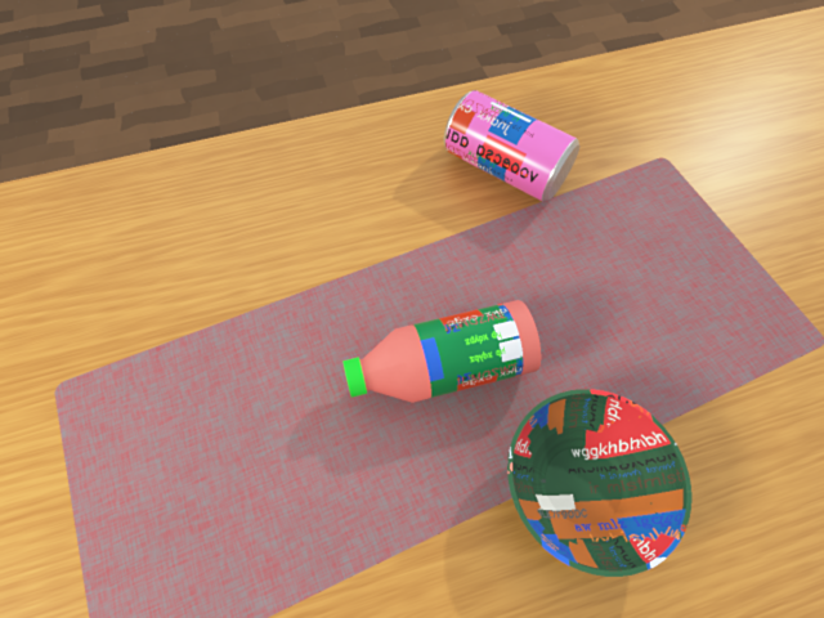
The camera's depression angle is 62°.
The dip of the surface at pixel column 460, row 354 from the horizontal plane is 26°.
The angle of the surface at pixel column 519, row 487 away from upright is 35°.
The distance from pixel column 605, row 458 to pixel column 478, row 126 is 32.2 cm.
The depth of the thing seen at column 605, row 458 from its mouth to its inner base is 3.9 cm.
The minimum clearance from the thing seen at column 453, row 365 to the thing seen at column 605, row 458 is 2.9 cm.
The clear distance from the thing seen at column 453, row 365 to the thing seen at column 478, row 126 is 12.6 cm.
